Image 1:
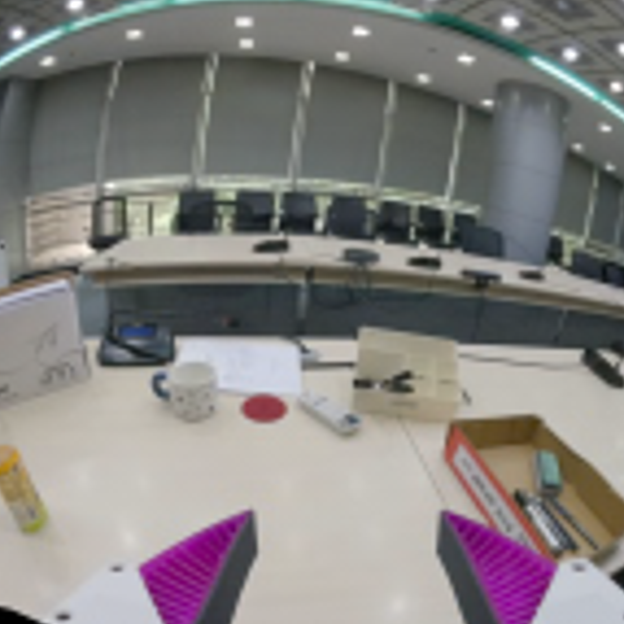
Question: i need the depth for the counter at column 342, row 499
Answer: 52 cm.

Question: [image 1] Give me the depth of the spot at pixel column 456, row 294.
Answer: 220 cm.

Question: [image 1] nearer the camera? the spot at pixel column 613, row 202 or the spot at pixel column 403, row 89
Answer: The spot at pixel column 403, row 89.

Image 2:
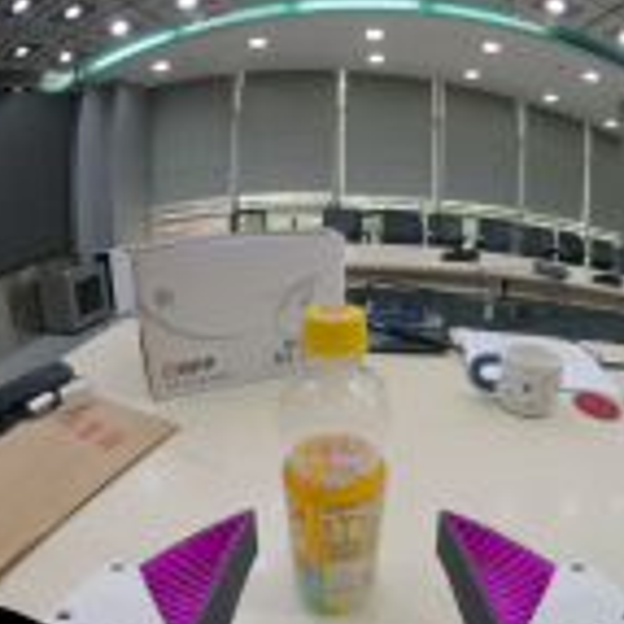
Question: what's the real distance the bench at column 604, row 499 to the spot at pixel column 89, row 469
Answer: 58 cm.

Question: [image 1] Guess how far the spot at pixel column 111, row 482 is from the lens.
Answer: 50 cm.

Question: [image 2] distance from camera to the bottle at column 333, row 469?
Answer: 18 cm.

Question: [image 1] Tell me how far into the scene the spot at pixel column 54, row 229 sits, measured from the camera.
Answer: 444 cm.

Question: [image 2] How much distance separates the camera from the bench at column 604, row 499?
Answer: 28 cm.

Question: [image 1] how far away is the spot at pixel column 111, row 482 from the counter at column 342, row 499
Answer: 37 cm.

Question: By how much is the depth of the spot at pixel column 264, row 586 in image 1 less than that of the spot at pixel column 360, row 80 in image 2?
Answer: 417 cm.

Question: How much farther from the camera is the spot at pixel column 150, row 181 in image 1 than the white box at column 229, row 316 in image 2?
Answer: 412 cm.

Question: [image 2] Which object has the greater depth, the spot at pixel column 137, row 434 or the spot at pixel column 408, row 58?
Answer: The spot at pixel column 408, row 58.

